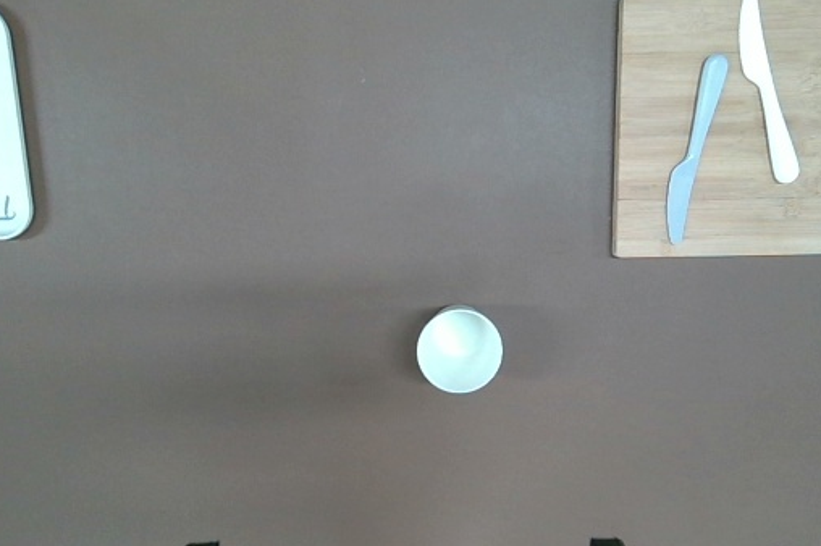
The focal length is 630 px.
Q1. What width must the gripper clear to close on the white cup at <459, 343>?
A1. about 7.7 centimetres

